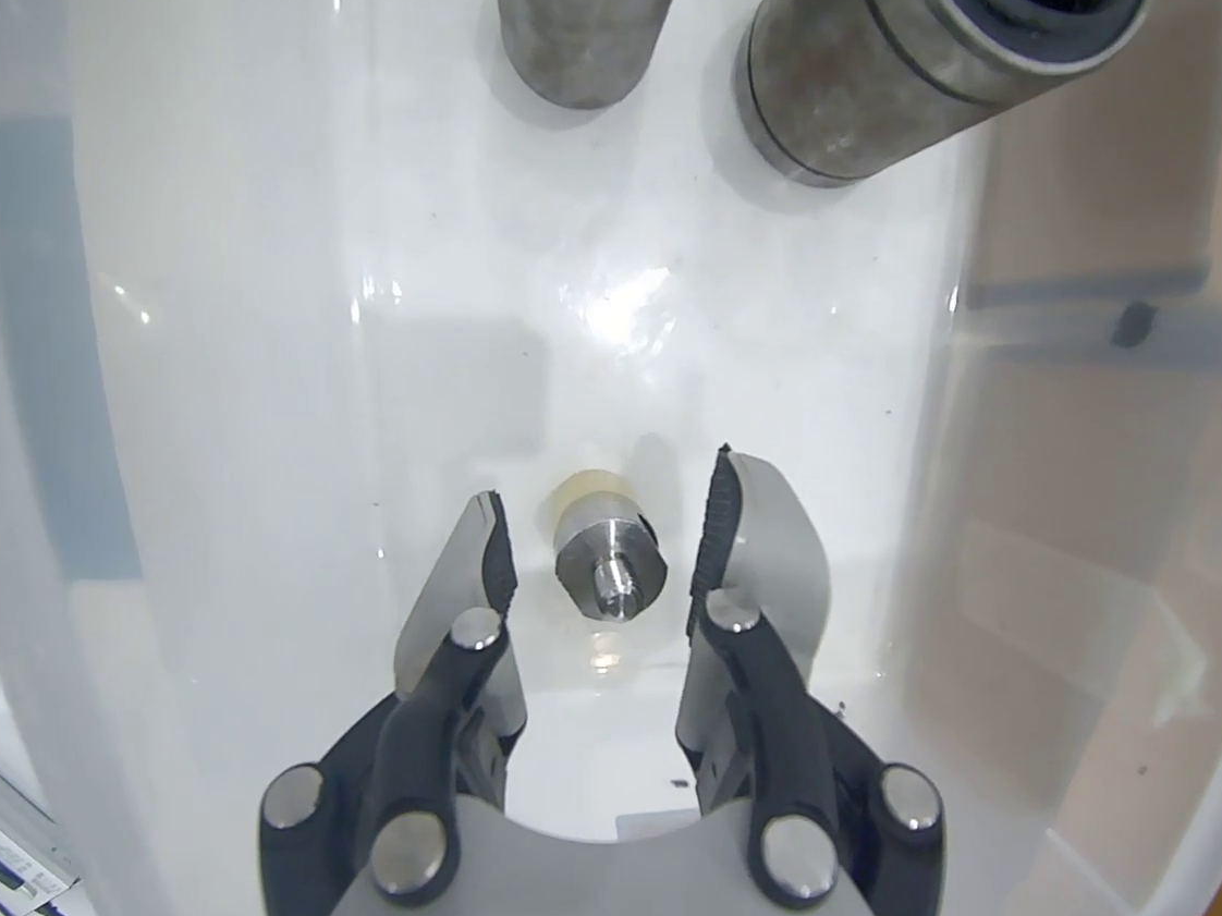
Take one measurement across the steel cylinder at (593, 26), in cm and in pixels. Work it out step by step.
Physical size ≈ 3.2 cm
Endpoints: (501, 26), (662, 26)
Size in pixels = 662 − 501 = 161 px
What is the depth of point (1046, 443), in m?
0.125
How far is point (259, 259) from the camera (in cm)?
12.7
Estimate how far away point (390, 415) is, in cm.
14.4
